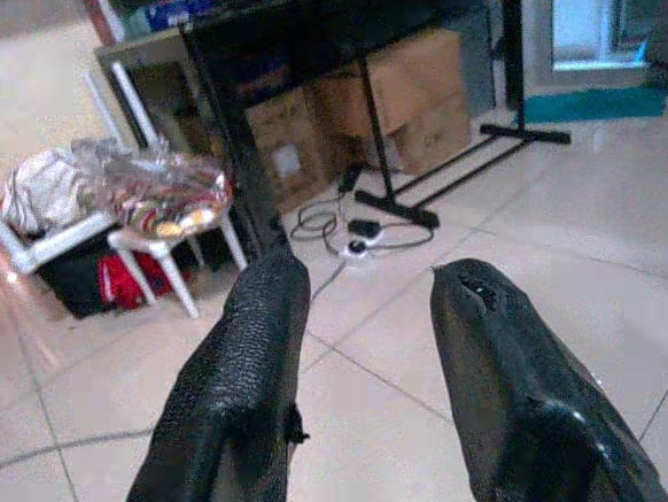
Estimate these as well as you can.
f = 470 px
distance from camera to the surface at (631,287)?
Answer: 96.9 cm.
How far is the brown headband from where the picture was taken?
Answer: I can't find the brown headband in this picture.
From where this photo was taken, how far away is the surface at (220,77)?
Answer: 109.4 cm.
